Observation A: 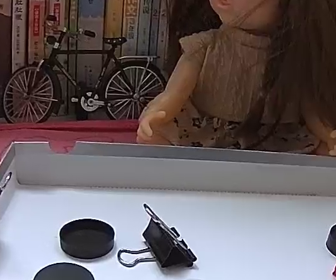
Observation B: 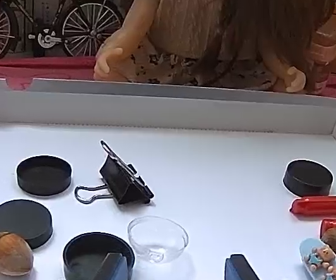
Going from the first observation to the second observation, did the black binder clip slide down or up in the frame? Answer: up
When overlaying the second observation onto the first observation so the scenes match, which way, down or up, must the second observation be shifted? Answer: down
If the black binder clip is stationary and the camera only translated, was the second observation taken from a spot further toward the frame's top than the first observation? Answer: no
